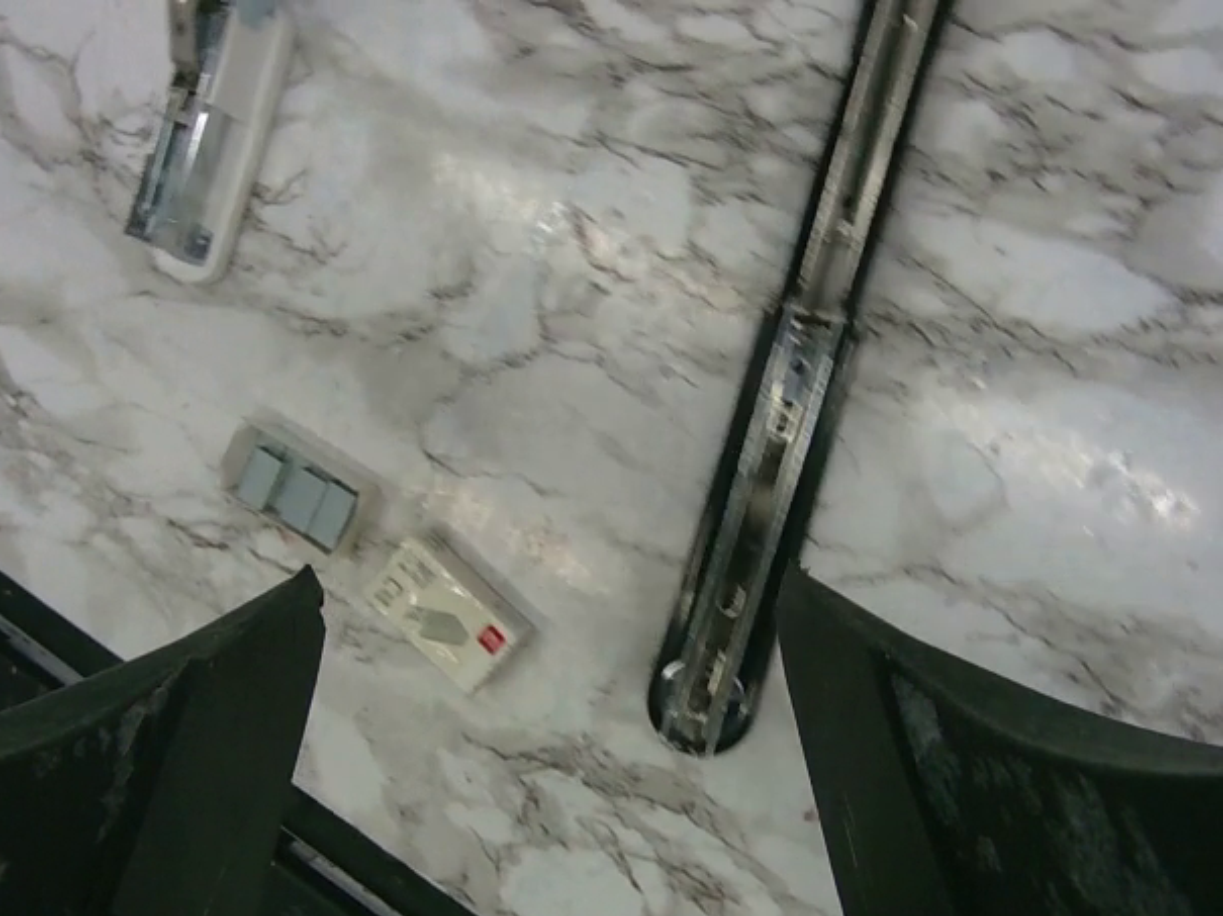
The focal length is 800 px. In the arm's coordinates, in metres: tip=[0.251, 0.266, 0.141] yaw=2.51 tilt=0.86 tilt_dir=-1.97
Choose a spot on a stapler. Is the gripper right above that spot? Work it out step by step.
Stapler: at (233, 45)
Where the gripper would land: (661, 531)
Gap right in the picture ~ -0.139 m
Gap up in the picture ~ 0.168 m
Picture right, in the arm's axes = (cos(yaw), sin(yaw)) = (cos(2.51), sin(2.51)) = (-0.807, 0.590)
Picture up, in the arm's axes = (-sin(yaw), cos(yaw)) = (-0.590, -0.807)
Move = gap right * picture right + gap up * picture up = -0.139 * (-0.807, 0.590) + 0.168 * (-0.590, -0.807) = (0.013, -0.218) m
Goal = tip + move = (0.251, 0.266) + (0.013, -0.218) = (0.264, 0.048) m
Distance to move = sqrt(0.013**2 + (-0.218)**2) = 0.218 m
Lined up (within 0.02 m)? 0.218 >= 0.02, so no
